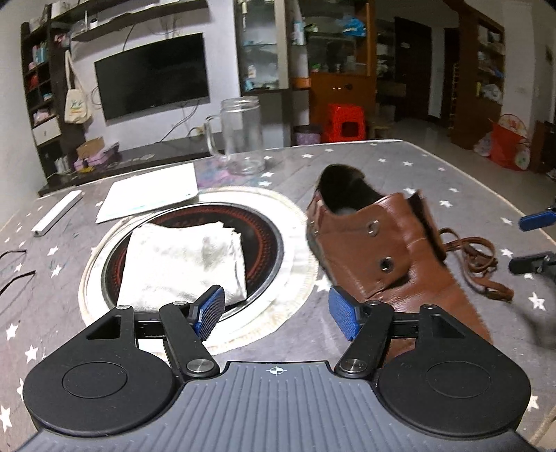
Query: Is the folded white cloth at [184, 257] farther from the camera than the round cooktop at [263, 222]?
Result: no
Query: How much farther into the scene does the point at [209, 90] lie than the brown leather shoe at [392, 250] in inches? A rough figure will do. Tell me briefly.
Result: That's about 71 inches.
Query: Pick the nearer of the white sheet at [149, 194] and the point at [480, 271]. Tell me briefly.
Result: Pretty sure it's the point at [480, 271].
